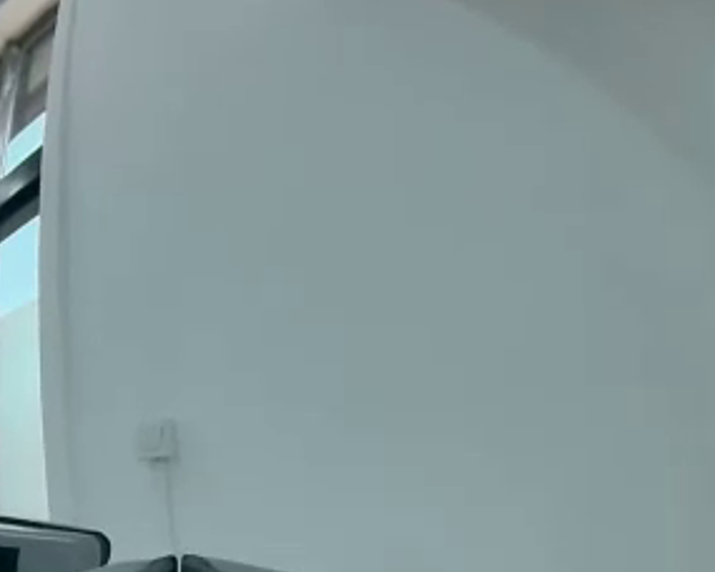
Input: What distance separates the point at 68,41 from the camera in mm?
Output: Approximately 1252 millimeters.
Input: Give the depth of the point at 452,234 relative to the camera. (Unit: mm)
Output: About 743 millimeters.
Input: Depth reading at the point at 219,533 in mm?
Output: It's roughly 593 millimeters from the lens.
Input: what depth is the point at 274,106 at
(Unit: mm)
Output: About 897 millimeters.
